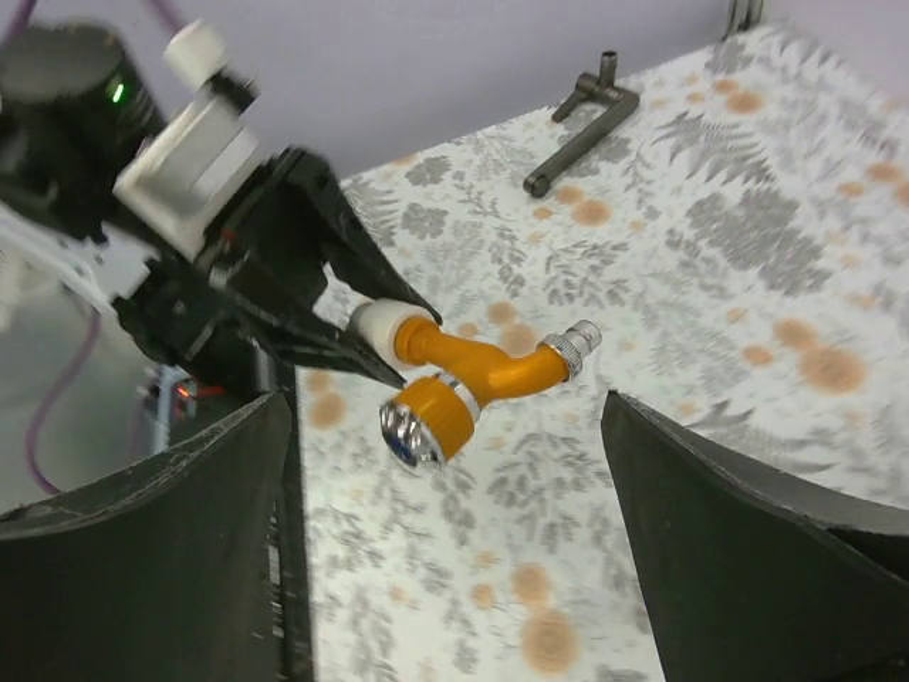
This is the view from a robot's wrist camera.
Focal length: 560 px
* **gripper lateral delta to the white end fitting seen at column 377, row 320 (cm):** 3.8 left
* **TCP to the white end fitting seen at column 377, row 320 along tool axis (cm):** 12.7
